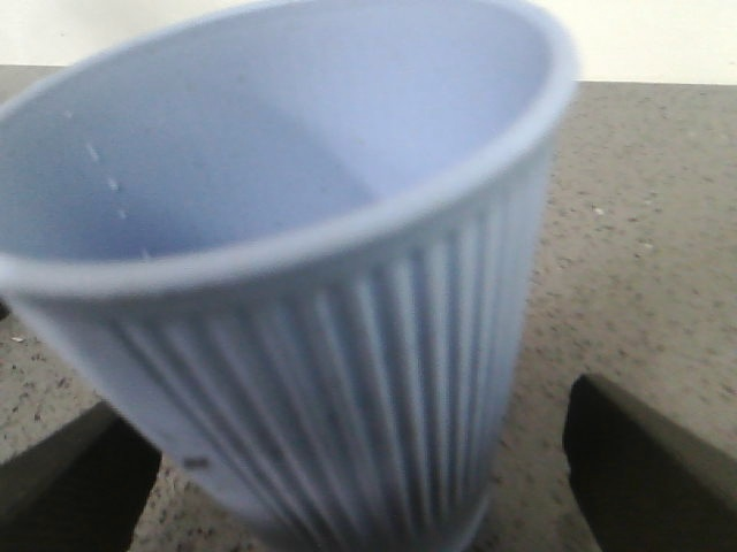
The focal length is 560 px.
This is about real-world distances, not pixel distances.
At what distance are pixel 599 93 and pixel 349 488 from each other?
27.4 cm

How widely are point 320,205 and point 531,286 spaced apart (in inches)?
3.81

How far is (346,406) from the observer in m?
0.064

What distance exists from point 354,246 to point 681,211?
0.203 metres

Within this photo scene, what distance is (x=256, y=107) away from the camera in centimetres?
11.5

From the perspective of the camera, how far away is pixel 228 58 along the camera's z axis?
0.110 metres

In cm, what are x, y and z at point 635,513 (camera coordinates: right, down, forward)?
(4.3, 4.1, 9.4)

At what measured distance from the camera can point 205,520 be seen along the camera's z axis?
14.7cm

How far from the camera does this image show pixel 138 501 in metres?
0.105

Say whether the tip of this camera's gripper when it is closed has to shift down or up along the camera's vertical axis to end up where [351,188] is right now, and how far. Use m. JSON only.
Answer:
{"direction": "up", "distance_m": 0.049}

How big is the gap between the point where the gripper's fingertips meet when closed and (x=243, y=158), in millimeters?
61

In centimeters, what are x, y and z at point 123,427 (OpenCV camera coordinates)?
(-4.3, 2.8, 9.8)

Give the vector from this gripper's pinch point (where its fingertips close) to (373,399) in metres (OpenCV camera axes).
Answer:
(-0.001, -0.016, -0.053)

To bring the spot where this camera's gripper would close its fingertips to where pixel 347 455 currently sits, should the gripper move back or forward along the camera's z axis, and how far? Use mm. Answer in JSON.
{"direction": "back", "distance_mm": 45}

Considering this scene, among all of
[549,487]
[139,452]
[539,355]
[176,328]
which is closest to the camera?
[176,328]

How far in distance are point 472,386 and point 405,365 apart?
0.059 feet

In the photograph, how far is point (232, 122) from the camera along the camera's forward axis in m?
0.114

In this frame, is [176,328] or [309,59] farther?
[309,59]

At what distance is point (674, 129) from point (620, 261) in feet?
0.321

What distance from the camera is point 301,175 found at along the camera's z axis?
124 mm

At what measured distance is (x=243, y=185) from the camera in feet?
0.394

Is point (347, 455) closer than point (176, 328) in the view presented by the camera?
No

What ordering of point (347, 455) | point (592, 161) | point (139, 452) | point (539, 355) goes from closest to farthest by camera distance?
point (347, 455)
point (139, 452)
point (539, 355)
point (592, 161)

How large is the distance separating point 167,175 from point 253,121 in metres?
0.021

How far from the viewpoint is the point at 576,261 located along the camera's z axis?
200mm

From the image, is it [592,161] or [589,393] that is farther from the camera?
[592,161]

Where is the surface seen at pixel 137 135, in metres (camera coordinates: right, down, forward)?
(-0.043, -0.023, 0.103)
